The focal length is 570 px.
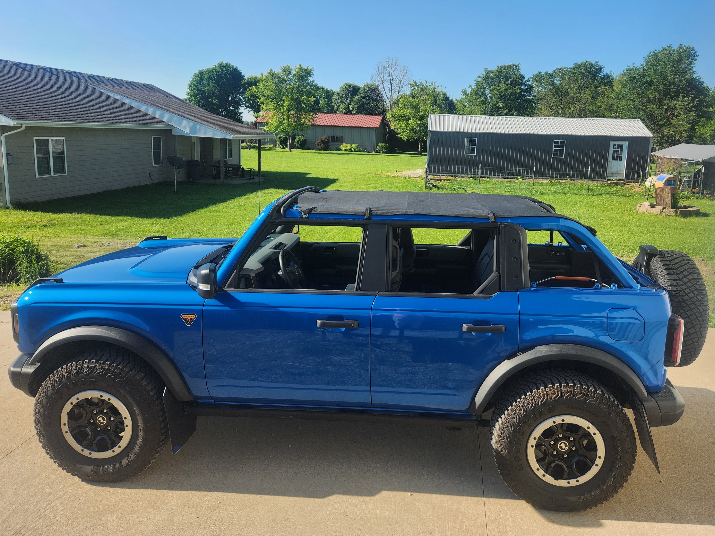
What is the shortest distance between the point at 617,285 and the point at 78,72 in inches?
1134

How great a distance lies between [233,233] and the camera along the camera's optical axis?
1412 cm

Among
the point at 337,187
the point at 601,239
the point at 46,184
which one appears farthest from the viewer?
the point at 337,187

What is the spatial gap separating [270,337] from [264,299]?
9.7 inches

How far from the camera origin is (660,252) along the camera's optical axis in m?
4.50

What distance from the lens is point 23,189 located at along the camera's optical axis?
1655 centimetres

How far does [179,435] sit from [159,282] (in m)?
1.02

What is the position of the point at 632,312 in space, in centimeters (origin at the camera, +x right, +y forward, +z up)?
(163, 341, -26)

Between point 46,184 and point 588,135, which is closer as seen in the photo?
point 46,184

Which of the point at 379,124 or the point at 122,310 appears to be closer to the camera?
the point at 122,310

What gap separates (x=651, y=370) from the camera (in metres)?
3.48

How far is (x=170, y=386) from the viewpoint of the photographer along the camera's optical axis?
3.68m

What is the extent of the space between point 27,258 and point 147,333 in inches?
271

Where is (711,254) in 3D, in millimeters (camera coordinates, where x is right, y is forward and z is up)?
(7919, 12819, 298)

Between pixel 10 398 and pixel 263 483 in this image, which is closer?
pixel 263 483

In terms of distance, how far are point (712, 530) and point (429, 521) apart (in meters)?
1.66

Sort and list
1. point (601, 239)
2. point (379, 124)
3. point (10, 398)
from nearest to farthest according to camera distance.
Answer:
1. point (10, 398)
2. point (601, 239)
3. point (379, 124)

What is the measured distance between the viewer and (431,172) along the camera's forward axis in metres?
31.3

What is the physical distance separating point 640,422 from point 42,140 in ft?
60.6

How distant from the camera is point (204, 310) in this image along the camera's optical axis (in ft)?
11.8

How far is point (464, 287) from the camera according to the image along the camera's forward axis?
4.79m

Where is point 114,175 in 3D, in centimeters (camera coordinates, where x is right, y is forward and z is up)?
(-899, 2122, 343)

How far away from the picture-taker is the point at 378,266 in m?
3.69
